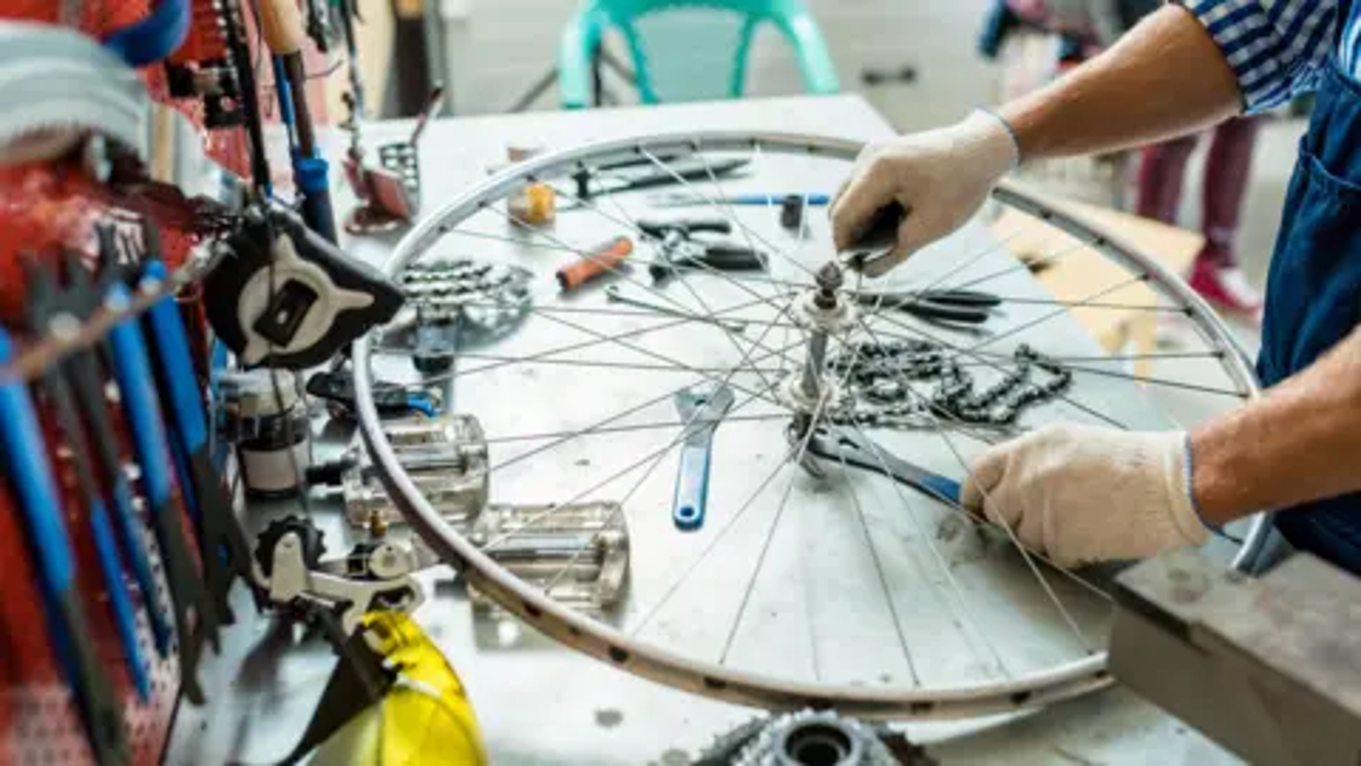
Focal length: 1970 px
check: width of the white glove at (x=1090, y=492) < 0.2 meters? Answer yes or no.
Yes

How much distance separates the camera from the bicycle chain?
Around 1.42 meters.

Depth reading at the white glove at (x=1090, y=492)?
1.20 meters, roughly.

